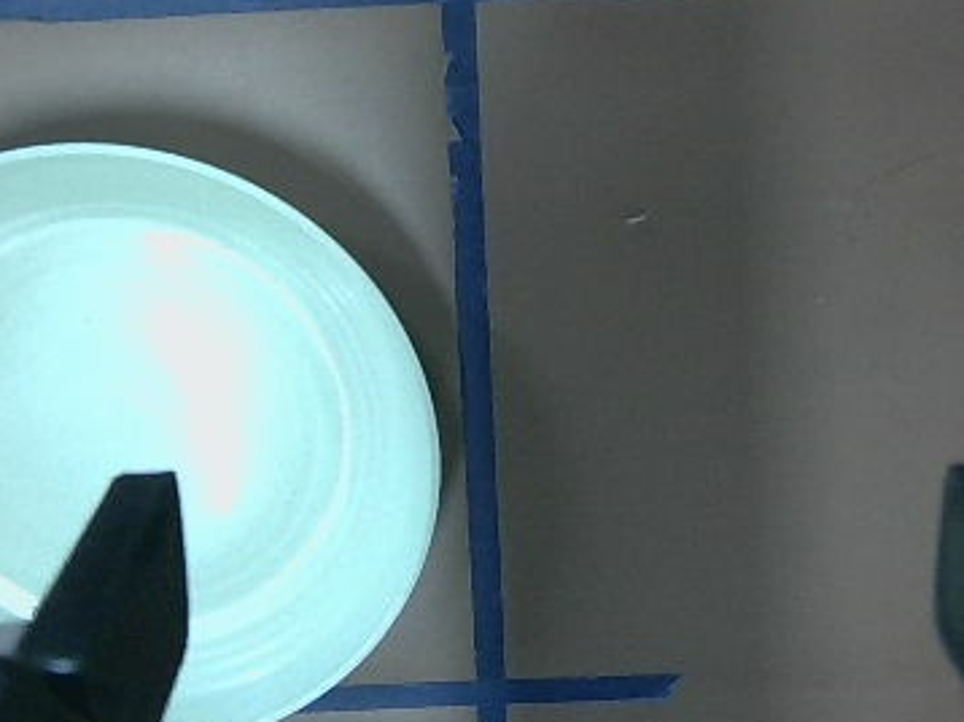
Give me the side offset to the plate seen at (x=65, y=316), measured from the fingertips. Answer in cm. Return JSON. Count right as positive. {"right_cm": -13.8}
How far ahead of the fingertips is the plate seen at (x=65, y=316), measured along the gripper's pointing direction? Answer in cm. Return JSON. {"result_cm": 21.6}
